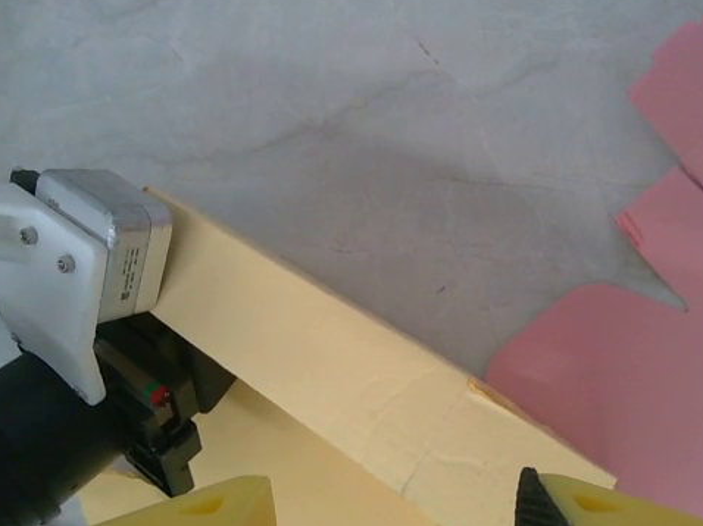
distance camera to the spot at (197, 271):
20.7 centimetres.
the spot at (274, 307) z-depth:
19.2 centimetres.
the spot at (111, 147) vs the spot at (694, 241) farther:
The spot at (111, 147).
measured depth of the spot at (224, 506):
7.8 centimetres.
the spot at (111, 147) distance from the spot at (224, 506):
35.4 centimetres.
the spot at (218, 279) distance from lens:
20.3 centimetres.
viewer distance to the spot at (477, 497):
15.8 centimetres.
Distance (the spot at (274, 307), the spot at (477, 497)):
8.7 centimetres.
